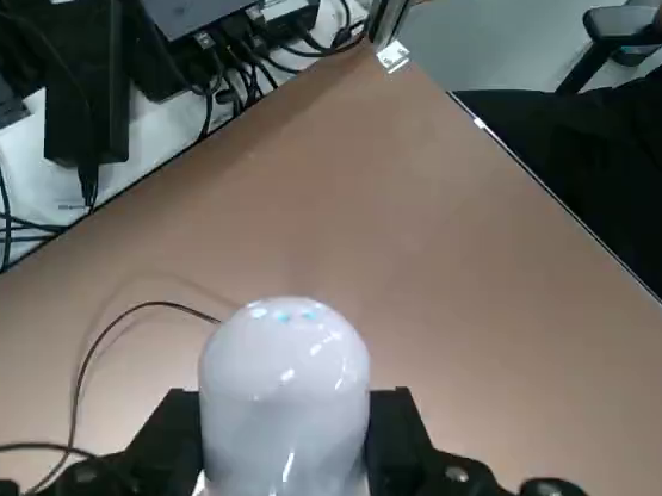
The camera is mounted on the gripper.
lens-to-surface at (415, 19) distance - 191.6 centimeters
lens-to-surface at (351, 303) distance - 54.3 centimeters
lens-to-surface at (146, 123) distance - 57.4 centimeters
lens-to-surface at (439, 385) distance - 53.0 centimeters
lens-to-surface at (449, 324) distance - 55.9 centimeters
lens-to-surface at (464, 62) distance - 188.6 centimeters
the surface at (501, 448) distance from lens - 52.0 centimeters
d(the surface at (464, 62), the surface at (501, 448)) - 171.5 centimeters
